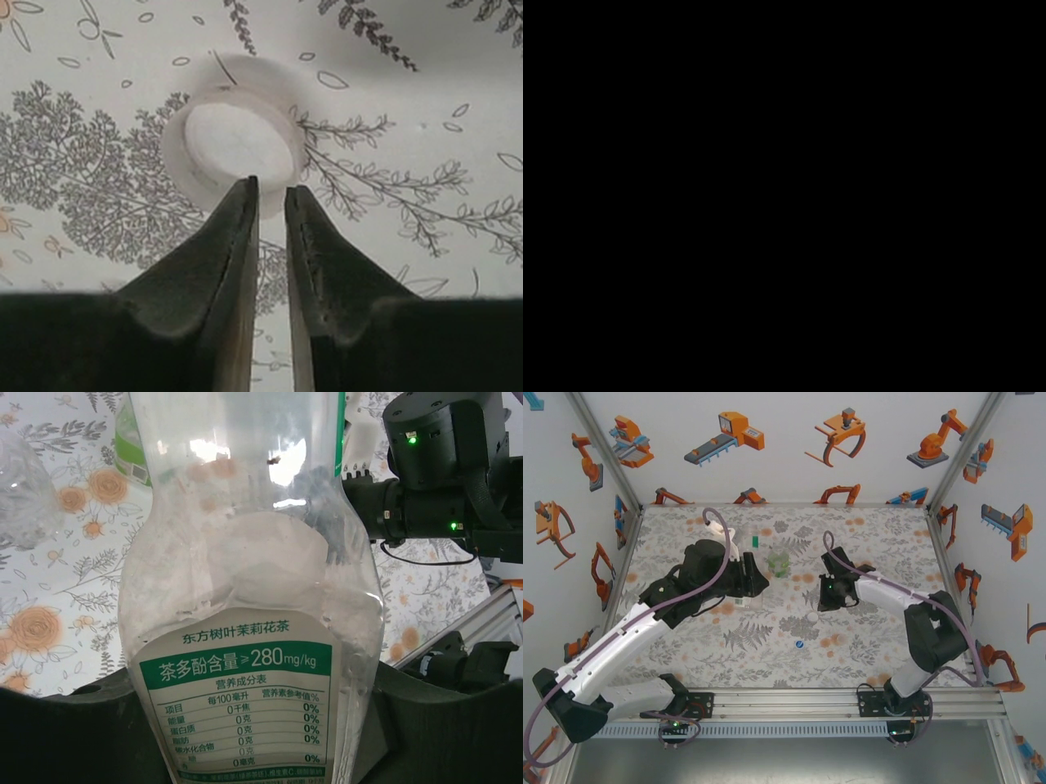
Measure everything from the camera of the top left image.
Q: What is the distance that the fingertips are from the white cap at [231, 143]?
A: I estimate 1.7 inches.
